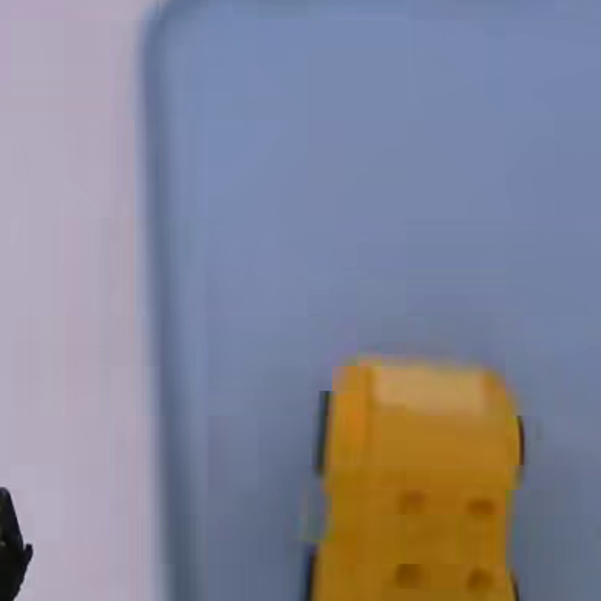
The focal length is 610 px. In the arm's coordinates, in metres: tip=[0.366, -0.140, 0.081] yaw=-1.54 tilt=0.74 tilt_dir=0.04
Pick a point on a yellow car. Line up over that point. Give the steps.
Yellow car: at (422, 439)
Spot straight below the gripper: (319, 499)
Offset right in the picture ≈ 0.027 m
Offset up in the picture ≈ 0.016 m
Picture right, in the arm's axes = (cos(yaw), sin(yaw)) = (cos(-1.54), sin(-1.54)) = (0.031, -1.000)
Picture up, in the arm's axes = (-sin(yaw), cos(yaw)) = (1.000, 0.031)
Move = offset right × picture right + offset up × picture up = 0.027 × (0.031, -1.000) + 0.016 × (1.000, 0.031) = (0.017, -0.027) m
New position = tip + move = (0.366, -0.140) + (0.017, -0.027) = (0.383, -0.167) m
Distance to move = √(0.017² + (-0.027)²) = 0.032 m
Lined up before moving (within 0.02 m)? 0.032 ≥ 0.02, so no
